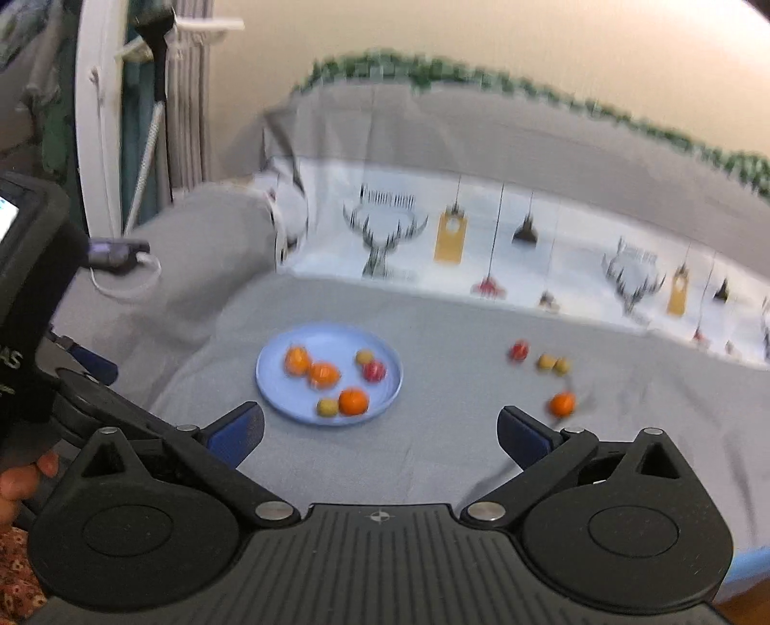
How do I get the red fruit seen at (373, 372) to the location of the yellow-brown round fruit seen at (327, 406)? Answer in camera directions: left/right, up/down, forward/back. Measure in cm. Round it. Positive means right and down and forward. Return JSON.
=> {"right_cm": -5, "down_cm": 3, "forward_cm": -6}
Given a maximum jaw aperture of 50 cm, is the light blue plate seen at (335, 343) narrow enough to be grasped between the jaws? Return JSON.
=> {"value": true}
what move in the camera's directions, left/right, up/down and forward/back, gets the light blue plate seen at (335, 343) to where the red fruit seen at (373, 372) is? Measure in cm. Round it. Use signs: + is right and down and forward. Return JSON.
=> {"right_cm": 6, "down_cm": 3, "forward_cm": -6}
